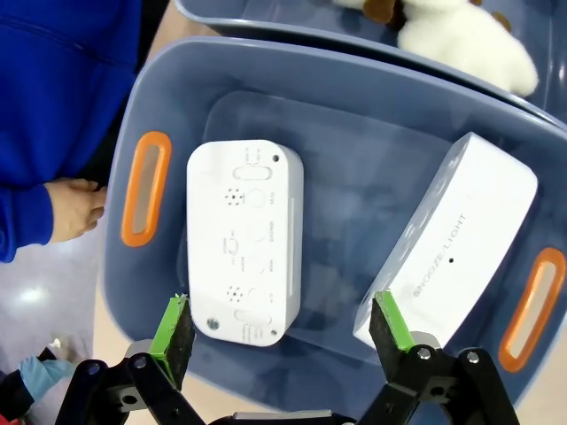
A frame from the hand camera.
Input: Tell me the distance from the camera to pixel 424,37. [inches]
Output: 6.6 inches.
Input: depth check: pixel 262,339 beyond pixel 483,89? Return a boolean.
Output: True
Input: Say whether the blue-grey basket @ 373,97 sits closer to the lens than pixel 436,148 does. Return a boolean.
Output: True
